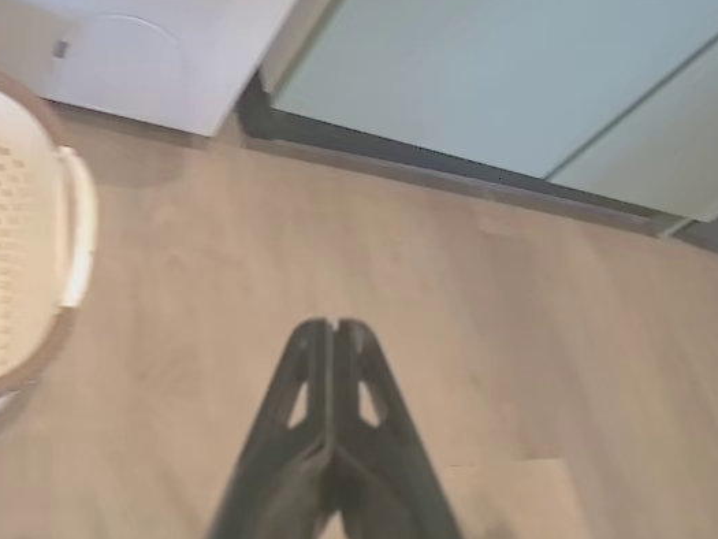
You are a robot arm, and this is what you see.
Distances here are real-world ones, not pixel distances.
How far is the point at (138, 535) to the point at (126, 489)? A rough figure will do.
About 3 cm apart.
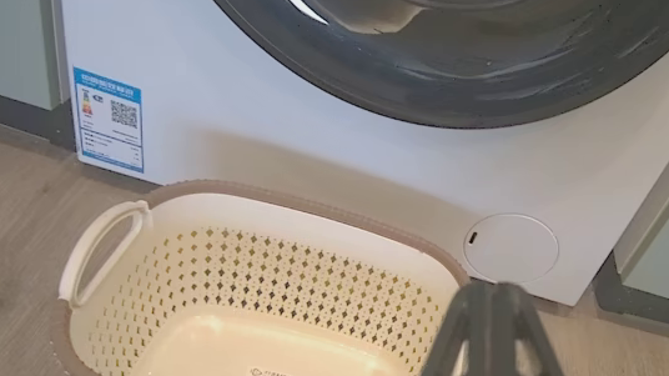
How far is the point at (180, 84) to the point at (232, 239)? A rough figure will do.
About 17 cm apart.
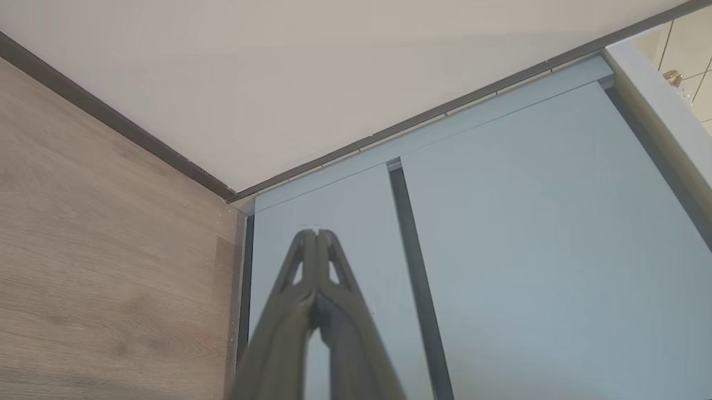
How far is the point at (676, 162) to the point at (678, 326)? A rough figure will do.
About 23 cm apart.
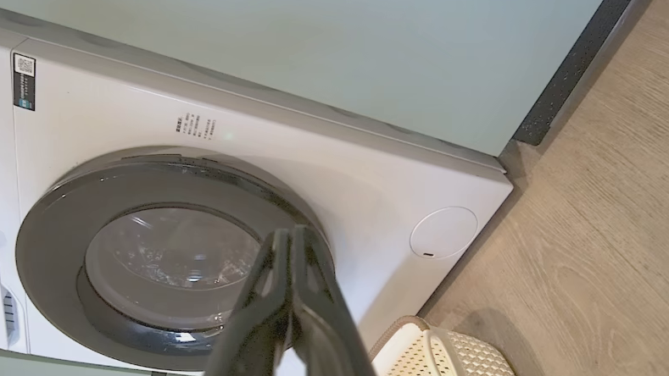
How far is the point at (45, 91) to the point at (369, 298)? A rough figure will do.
About 61 cm apart.
